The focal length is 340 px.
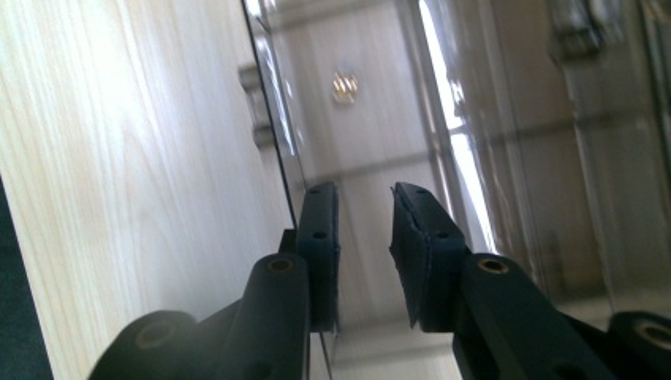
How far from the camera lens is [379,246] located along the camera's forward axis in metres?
0.158

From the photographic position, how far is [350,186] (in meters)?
0.157

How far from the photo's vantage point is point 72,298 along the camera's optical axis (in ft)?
0.569

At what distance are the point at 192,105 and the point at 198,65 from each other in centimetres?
1.8

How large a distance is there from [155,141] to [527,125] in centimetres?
17.0

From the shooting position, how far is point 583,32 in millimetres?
96

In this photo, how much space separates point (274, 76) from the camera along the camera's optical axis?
15.6 centimetres

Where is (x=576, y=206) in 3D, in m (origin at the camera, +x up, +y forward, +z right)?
(-0.007, 0.148, 0.106)

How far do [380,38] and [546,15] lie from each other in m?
0.070

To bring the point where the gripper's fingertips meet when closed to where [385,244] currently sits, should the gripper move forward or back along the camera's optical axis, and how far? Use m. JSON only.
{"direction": "forward", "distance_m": 0.045}

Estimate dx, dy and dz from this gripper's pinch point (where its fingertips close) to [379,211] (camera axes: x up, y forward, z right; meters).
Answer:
(-0.001, 0.044, 0.011)

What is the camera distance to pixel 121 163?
0.166 meters

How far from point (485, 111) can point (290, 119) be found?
0.281ft

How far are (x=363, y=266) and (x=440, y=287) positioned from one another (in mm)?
85

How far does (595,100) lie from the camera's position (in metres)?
0.143

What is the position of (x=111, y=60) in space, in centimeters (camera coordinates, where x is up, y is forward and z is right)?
(6.2, 16.3, -10.6)

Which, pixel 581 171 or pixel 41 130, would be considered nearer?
pixel 581 171

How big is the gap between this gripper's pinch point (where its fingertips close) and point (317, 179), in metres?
0.050

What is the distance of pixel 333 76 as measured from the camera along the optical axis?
153 millimetres

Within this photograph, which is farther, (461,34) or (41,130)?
(41,130)

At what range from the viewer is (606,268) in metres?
0.149

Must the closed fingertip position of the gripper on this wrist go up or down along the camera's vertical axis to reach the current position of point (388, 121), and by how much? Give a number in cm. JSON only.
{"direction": "up", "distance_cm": 3.9}

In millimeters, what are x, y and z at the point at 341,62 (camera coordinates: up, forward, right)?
(57, 153, 3)

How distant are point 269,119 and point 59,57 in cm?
11.9
